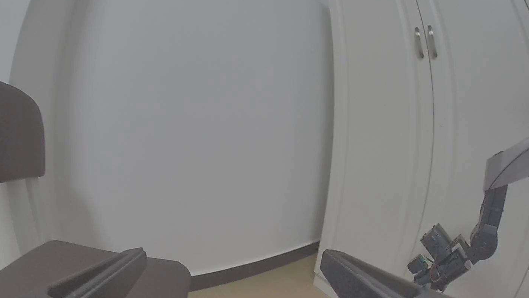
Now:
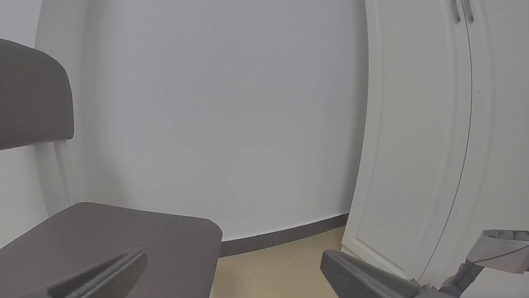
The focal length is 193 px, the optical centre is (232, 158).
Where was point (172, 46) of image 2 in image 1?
[145, 84]
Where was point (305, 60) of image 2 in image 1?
[273, 98]
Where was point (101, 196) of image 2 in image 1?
[71, 230]
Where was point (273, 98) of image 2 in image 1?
[242, 135]
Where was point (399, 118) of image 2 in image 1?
[362, 153]
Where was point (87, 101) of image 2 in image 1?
[59, 134]
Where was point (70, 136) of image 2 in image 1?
[42, 173]
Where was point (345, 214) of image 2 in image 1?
[316, 242]
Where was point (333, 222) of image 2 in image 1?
[304, 251]
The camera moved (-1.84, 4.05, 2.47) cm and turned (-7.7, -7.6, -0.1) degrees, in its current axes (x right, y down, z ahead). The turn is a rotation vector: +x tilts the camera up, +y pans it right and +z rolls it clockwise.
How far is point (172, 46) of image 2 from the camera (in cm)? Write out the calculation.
In image 1: (145, 84)
Lens distortion: too large to triangulate
Depth ~ 59.6 cm
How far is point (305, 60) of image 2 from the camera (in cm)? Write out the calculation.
In image 1: (273, 98)
Lens distortion: too large to triangulate
Depth ~ 75.3 cm
